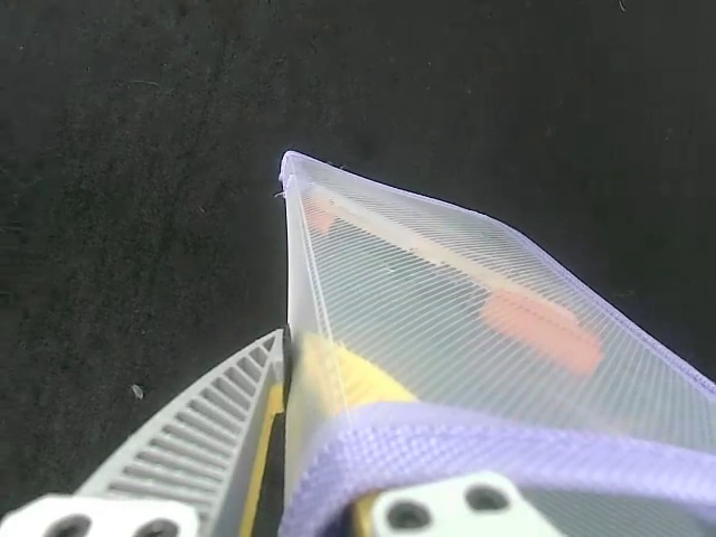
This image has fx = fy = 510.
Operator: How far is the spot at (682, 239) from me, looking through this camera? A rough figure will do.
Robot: Roughly 0.30 m.
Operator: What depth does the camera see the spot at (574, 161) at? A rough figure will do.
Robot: Roughly 0.29 m.
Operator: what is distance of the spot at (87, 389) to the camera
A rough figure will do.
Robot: Roughly 0.25 m.
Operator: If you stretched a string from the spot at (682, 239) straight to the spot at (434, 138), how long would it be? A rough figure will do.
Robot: Roughly 0.16 m.
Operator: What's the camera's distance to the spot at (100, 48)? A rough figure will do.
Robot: Roughly 0.25 m.
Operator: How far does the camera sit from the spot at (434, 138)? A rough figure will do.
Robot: Roughly 0.28 m.
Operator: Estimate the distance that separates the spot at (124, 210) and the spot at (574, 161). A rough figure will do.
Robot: Roughly 0.24 m.
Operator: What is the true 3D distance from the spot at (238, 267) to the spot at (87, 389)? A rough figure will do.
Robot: Roughly 0.09 m.
